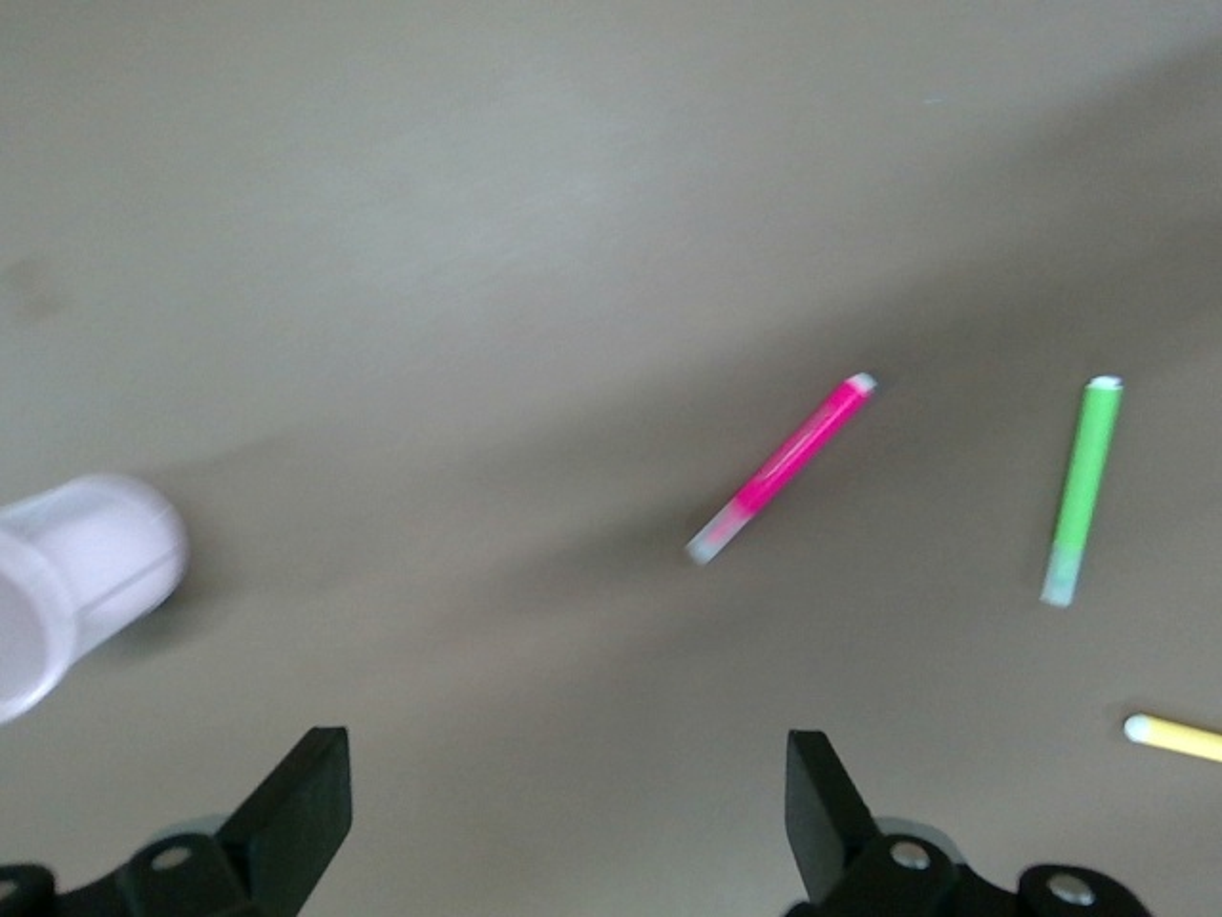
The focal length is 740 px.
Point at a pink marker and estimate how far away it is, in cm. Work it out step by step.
Position in the image: (783, 469)
Opposite edges: (692, 559), (870, 375)
Span in the image = √((870 − 692)² + (559 − 375)²) = 256 px
True span ≈ 14.0 cm
Depth = focal length × true span / span in the image = 740 × 14.0 / 256 = 40.5 cm
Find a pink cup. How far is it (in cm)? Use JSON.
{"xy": [77, 583], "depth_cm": 33.4}
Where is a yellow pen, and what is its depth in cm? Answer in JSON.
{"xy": [1175, 734], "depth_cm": 44.9}
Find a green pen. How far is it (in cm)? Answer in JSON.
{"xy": [1083, 490], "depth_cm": 40.5}
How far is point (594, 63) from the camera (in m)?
0.36
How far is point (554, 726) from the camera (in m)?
0.44
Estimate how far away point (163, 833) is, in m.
0.46
